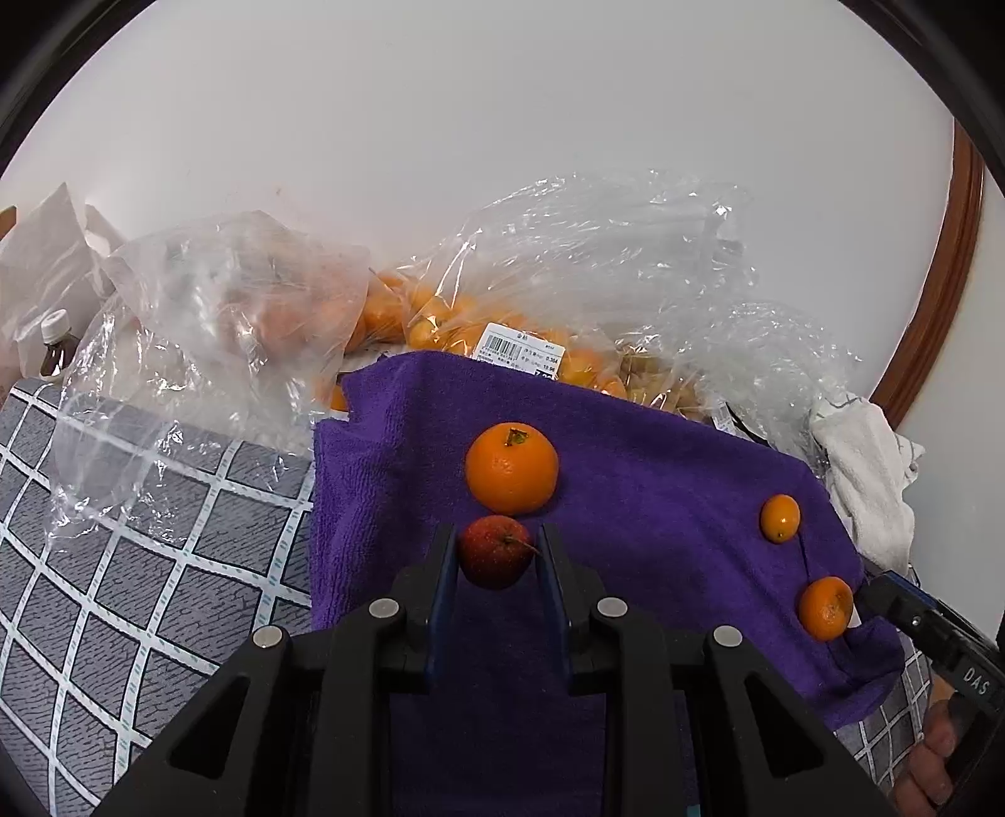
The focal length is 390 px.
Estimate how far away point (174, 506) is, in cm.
12.2
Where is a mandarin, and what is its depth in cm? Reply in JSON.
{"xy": [510, 467], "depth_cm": 16.1}
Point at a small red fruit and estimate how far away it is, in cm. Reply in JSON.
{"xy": [495, 552], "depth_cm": 11.1}
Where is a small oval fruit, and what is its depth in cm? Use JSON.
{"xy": [781, 517], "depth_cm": 20.5}
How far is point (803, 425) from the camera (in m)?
0.336
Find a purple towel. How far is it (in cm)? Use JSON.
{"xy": [660, 503], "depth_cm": 21.5}
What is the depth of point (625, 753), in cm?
4.0
